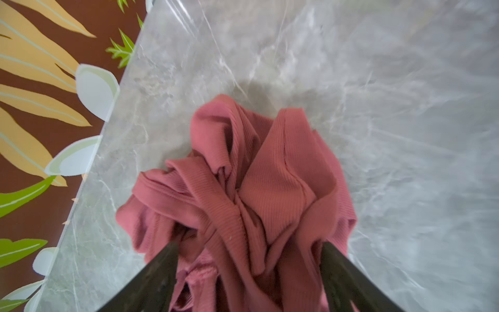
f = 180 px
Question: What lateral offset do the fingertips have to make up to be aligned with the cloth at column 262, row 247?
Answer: Approximately 9 mm to the right.

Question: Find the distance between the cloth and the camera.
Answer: 101 mm or so.

